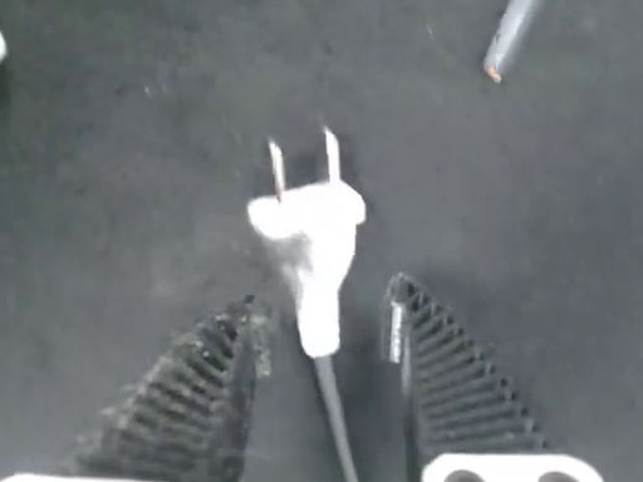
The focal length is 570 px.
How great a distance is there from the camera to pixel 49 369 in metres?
0.139

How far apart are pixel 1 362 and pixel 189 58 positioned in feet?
0.275

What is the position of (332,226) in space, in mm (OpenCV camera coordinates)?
(2, -3, 131)

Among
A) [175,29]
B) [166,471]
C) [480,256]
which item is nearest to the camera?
[166,471]

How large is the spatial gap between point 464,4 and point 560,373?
0.325 feet

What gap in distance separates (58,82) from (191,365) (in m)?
0.068

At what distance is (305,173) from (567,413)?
0.099 meters

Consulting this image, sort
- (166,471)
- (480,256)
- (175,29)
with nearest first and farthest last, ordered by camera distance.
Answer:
1. (166,471)
2. (175,29)
3. (480,256)

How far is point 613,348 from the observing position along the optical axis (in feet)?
0.509

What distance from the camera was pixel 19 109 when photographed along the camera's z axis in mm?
123

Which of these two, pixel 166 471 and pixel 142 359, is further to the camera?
pixel 142 359

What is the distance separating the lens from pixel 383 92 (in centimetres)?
13.1

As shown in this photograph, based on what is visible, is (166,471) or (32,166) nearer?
(166,471)

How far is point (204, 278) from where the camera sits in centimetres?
13.7

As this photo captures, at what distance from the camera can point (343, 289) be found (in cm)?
14.2

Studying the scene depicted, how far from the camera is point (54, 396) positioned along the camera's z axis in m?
0.140

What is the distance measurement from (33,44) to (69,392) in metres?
0.081

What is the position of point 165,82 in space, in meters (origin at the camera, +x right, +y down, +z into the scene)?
(-0.034, -0.035, 0.125)

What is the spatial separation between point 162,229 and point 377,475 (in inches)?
3.44

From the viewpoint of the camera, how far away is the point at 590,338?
6.05 inches

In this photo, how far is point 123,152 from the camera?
128 millimetres

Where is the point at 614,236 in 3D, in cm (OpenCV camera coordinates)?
(7.6, -0.1, 14.7)

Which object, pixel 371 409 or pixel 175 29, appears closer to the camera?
pixel 175 29
